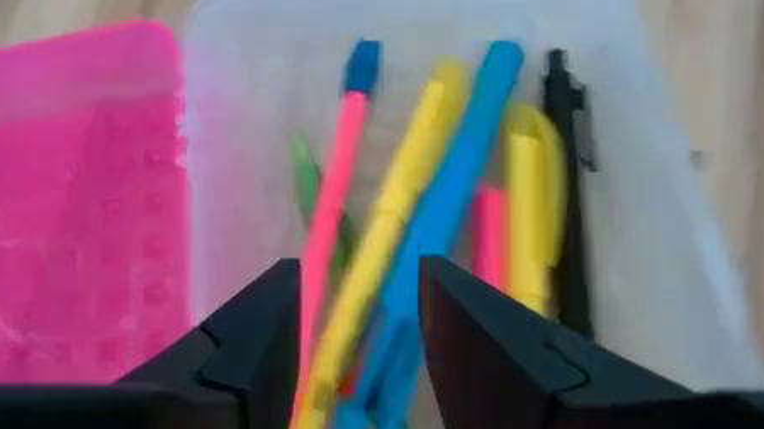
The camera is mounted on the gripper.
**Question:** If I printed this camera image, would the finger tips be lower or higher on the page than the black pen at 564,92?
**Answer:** Lower

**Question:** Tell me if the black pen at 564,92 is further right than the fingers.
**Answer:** Yes

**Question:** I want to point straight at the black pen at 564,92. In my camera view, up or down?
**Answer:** Up

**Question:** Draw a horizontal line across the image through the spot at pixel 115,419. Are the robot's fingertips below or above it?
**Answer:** Above

